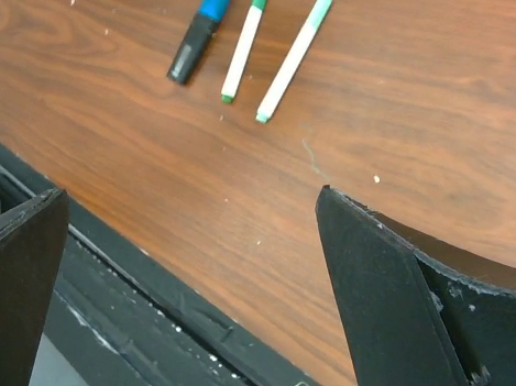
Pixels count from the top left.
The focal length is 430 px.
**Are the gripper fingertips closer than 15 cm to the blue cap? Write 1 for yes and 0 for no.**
0

